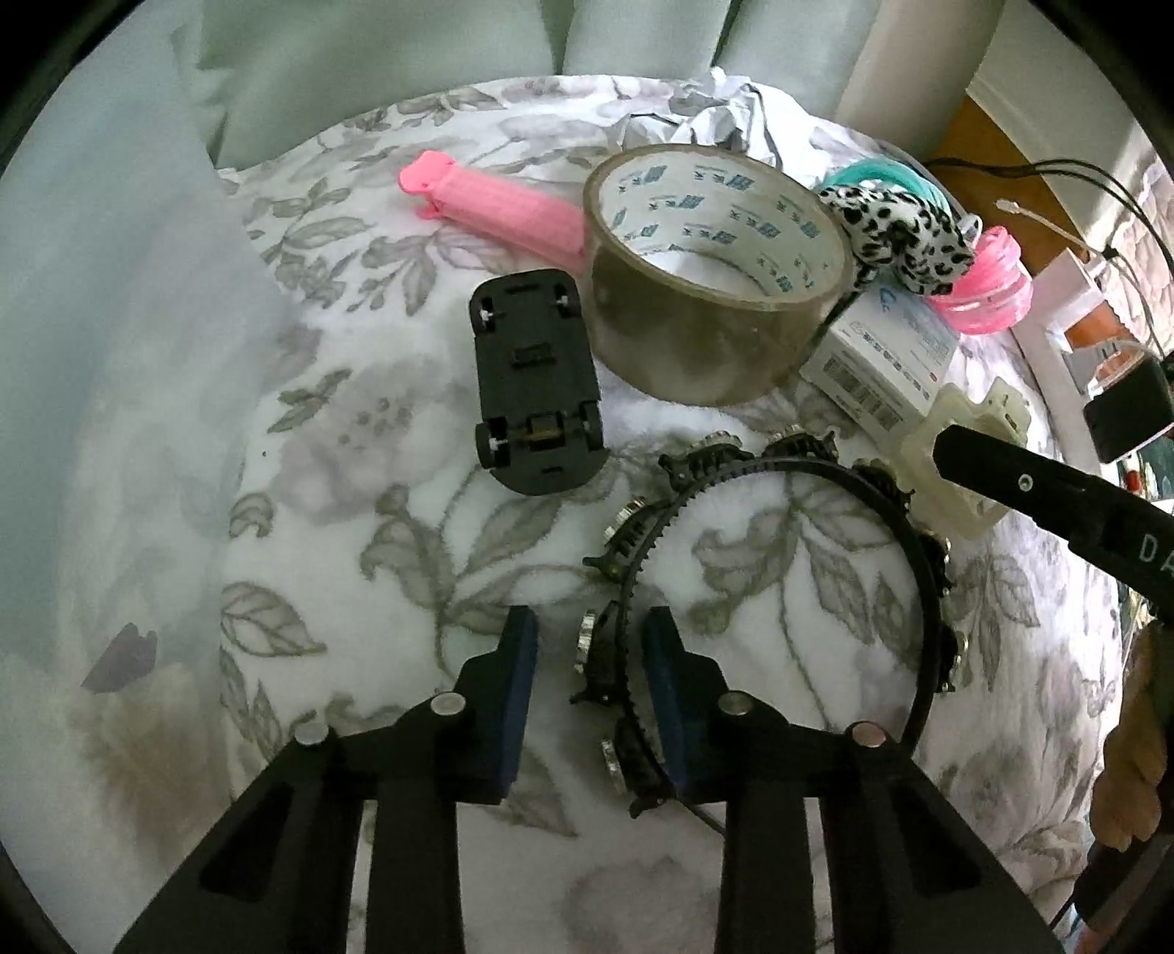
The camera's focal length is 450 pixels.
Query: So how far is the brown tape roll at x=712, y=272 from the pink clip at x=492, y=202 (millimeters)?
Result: 94 mm
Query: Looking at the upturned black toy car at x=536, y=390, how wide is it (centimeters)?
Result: 3.3 cm
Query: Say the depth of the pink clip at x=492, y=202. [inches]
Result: 5.9 in
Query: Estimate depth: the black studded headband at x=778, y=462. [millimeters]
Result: 129 mm
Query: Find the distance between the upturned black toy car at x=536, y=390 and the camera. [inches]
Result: 4.7 in
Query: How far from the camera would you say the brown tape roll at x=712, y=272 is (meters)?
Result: 0.161 m
